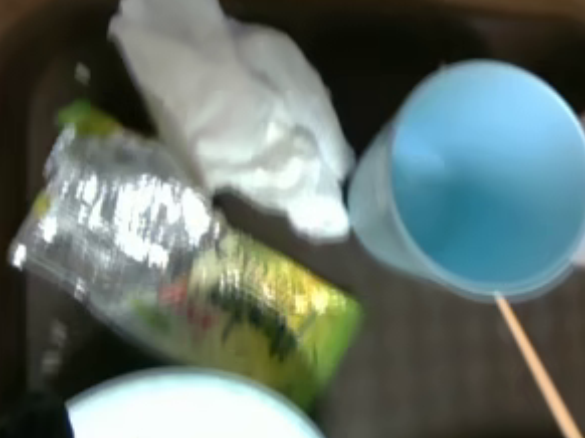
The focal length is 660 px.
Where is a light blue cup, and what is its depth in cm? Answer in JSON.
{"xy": [475, 185], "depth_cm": 27.2}
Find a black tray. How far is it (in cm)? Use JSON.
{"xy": [431, 414], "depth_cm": 27.7}
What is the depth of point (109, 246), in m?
0.233
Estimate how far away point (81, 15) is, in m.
0.253
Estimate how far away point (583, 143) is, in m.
0.219
